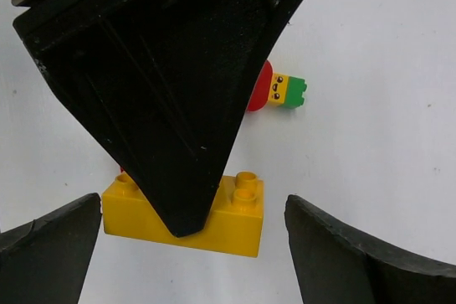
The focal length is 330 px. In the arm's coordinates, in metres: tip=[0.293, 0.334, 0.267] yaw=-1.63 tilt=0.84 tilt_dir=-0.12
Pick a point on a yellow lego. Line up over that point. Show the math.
Yellow lego: at (233, 229)
Going straight down, the gripper lands at: (191, 201)
Offset right in the picture ≈ 0.015 m
Offset up in the picture ≈ -0.007 m
Picture right, in the arm's axes = (cos(yaw), sin(yaw)) = (cos(-1.63), sin(-1.63)) = (-0.059, -0.998)
Picture up, in the arm's axes = (-sin(yaw), cos(yaw)) = (0.998, -0.059)
Move = offset right × picture right + offset up × picture up = 0.015 × (-0.059, -0.998) + (-0.007) × (0.998, -0.059) = (-0.008, -0.015) m
Goal = tip + move = (0.293, 0.334) + (-0.008, -0.015) = (0.285, 0.319) m
Distance to move = √((-0.008)² + (-0.015)²) = 0.017 m
Lined up to begin with (within 0.02 m)? 0.017 < 0.02, so yes
